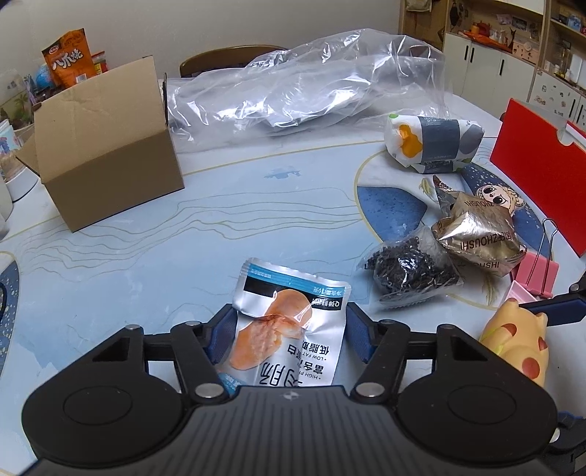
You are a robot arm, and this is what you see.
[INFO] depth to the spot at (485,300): 17.1 centimetres
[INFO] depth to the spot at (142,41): 73.7 centimetres
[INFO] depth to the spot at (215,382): 6.3 centimetres
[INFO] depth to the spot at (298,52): 39.6 centimetres
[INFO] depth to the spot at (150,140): 21.1 centimetres
